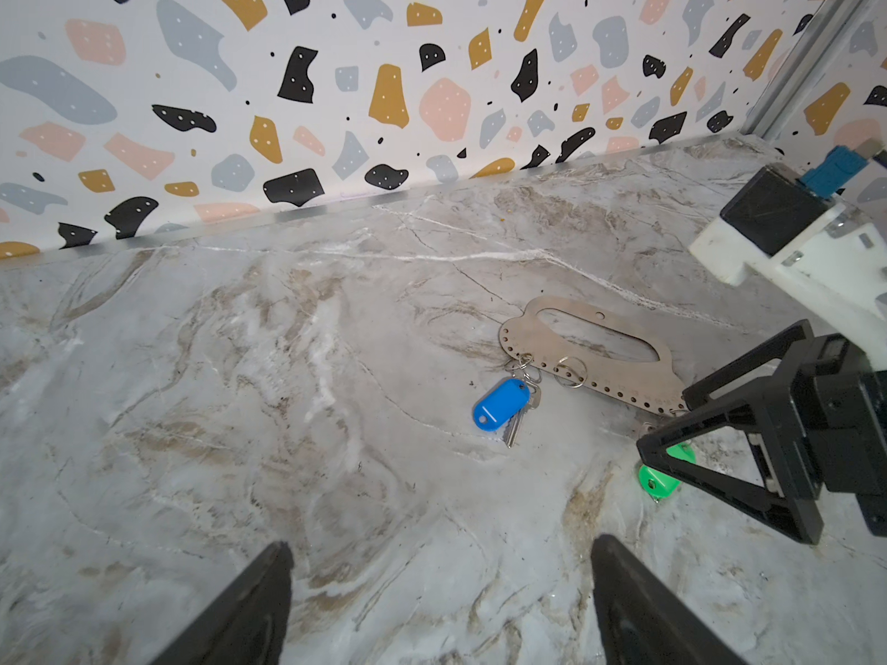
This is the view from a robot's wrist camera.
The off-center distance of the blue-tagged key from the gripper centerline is 2.2 inches to the right.
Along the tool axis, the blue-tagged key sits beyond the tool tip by 6.7 inches.
